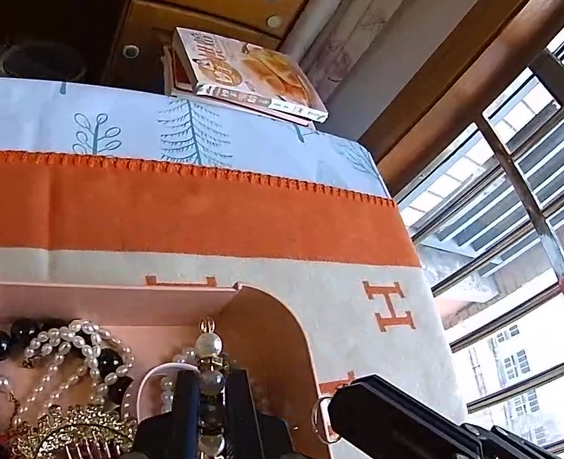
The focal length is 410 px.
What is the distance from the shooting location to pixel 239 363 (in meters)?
0.225

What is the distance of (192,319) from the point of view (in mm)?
217

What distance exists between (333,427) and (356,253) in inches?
8.95

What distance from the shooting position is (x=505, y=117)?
0.740 meters

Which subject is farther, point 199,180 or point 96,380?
point 199,180

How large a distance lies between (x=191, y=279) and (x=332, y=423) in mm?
146

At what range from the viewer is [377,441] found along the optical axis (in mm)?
110

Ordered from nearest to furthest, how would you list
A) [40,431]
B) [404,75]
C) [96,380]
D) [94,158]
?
[40,431], [96,380], [94,158], [404,75]

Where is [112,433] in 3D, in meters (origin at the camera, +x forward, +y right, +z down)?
(0.138, -0.065, 0.080)

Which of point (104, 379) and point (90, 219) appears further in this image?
point (90, 219)

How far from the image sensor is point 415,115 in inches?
28.64

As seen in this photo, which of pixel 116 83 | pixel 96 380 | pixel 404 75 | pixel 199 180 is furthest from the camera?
pixel 116 83

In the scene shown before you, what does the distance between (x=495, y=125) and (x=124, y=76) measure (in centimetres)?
79.2

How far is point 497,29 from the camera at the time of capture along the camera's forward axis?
0.569 metres

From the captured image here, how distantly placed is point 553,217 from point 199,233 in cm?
59.2

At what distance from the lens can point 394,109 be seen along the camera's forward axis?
770mm

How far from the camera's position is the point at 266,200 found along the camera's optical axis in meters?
0.317

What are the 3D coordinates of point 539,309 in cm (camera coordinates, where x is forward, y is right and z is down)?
(56.5, 42.6, 11.0)

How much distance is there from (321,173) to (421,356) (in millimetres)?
184

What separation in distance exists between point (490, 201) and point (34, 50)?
1471mm

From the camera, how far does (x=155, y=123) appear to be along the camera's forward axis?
311 millimetres

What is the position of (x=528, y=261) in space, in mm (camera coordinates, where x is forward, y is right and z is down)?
(1701, 1188, 107)

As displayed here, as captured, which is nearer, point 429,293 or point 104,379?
point 104,379
